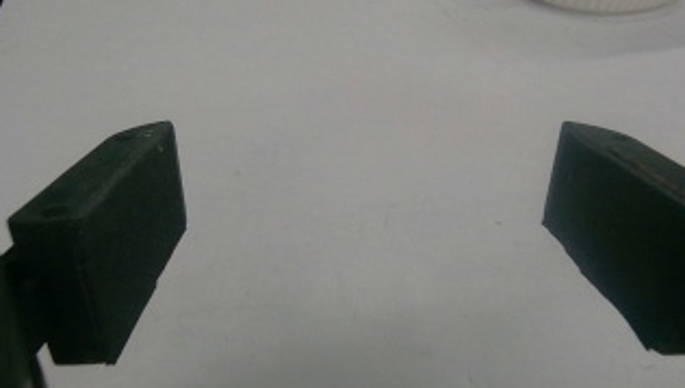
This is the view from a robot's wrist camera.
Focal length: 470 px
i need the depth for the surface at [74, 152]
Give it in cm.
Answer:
19.7 cm.
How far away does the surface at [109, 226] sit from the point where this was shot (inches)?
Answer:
2.8 in.
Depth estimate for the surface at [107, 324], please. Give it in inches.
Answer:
2.8 in.
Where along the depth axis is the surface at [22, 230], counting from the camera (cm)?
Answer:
6.4 cm.
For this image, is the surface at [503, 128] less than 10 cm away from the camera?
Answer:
No.
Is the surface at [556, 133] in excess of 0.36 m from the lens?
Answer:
No.
